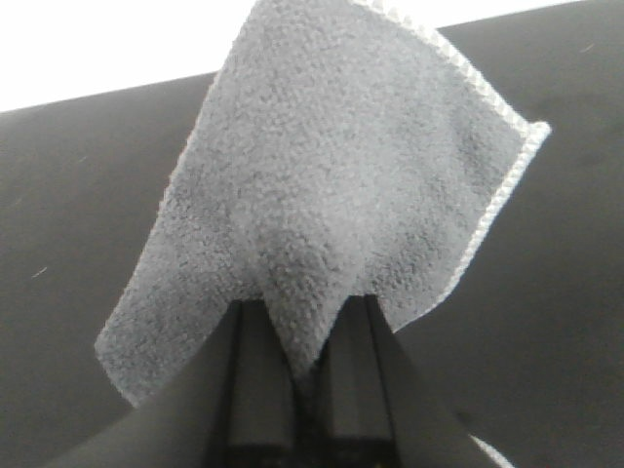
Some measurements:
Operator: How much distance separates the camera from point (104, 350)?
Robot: 0.139 m
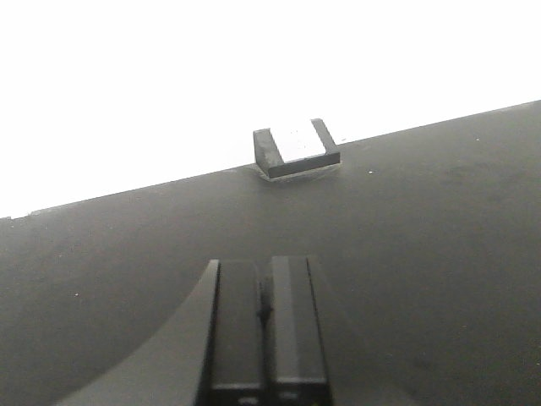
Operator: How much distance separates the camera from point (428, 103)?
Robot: 0.920 m
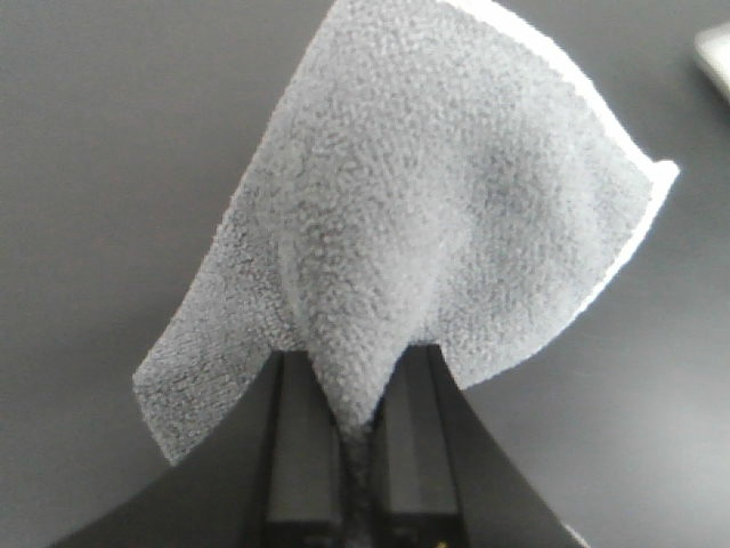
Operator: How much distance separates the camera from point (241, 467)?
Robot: 0.077 m
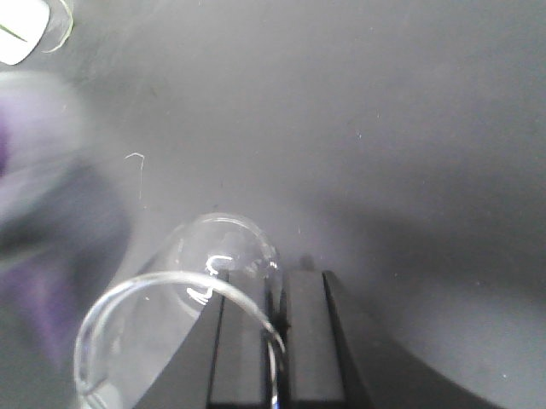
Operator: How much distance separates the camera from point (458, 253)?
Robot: 0.215 m
